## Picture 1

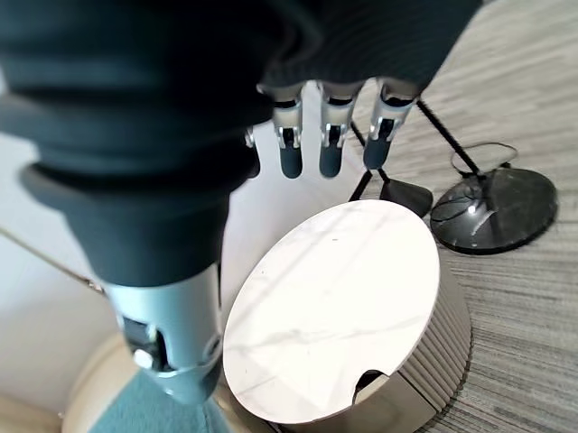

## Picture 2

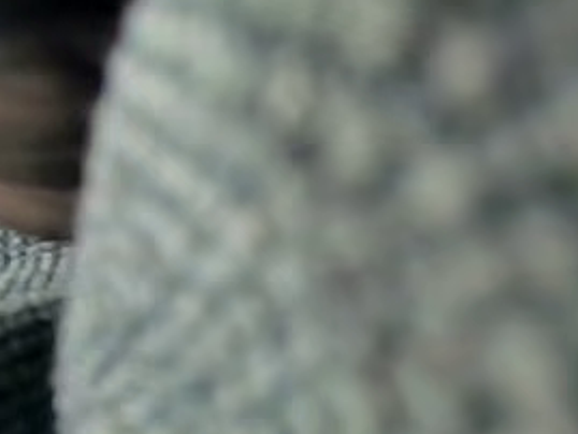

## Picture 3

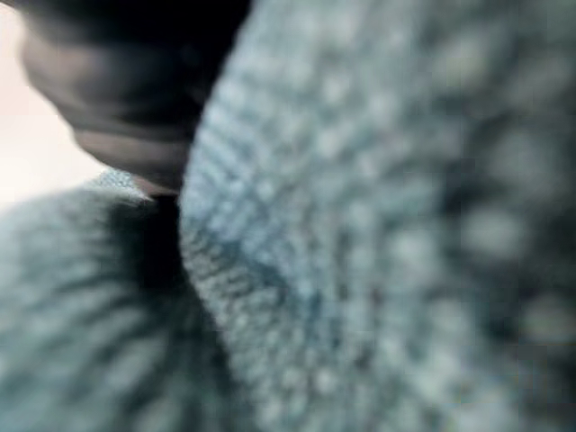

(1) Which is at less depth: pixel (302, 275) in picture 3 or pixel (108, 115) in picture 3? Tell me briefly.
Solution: Should be pixel (302, 275) in picture 3.
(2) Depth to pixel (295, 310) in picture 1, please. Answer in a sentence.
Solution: I'd say 67 centimeters.
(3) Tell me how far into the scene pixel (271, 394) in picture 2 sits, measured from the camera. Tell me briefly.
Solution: Close to 6 centimeters.
